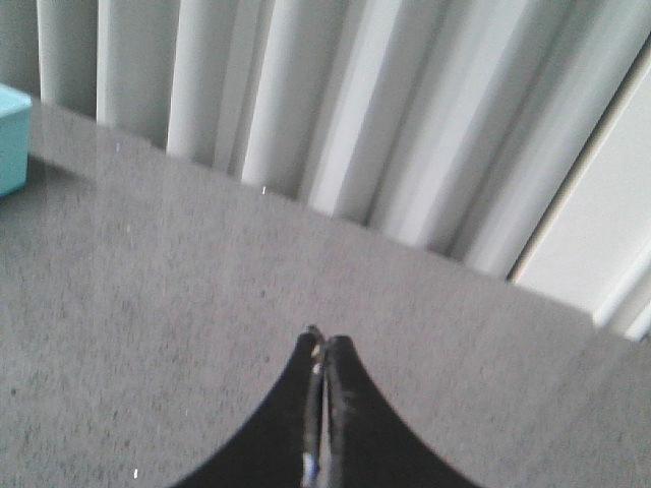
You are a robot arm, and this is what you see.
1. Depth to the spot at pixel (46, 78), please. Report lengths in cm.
74.7 cm
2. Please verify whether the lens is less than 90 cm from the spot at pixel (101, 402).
yep
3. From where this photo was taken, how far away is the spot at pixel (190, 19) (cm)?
64.0 cm
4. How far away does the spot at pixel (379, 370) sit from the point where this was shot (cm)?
50.1 cm
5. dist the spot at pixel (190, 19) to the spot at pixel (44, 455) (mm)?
517 mm
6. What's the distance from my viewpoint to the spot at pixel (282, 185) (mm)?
746 mm
